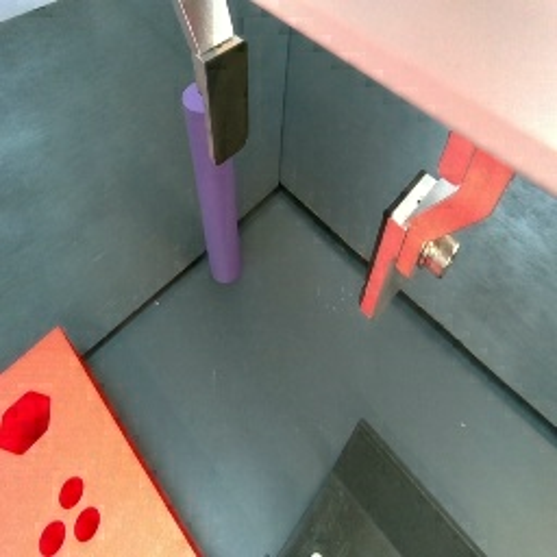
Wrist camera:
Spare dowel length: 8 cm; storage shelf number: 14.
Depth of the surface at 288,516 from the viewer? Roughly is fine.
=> About 26 centimeters.
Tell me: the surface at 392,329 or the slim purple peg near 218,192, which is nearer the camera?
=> The slim purple peg near 218,192.
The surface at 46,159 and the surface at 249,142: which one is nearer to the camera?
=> The surface at 46,159.
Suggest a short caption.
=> A purple rod stands in the corner of a dark grey enclosure, near an orange board with holes.
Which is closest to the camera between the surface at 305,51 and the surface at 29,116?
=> The surface at 29,116.
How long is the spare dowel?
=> The spare dowel is 8 cm long.
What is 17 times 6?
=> 17 times 6 is 102.
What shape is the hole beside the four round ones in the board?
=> It's a hexagon, but there are three round holes in view beside it, not four.
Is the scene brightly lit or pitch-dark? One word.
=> Bright
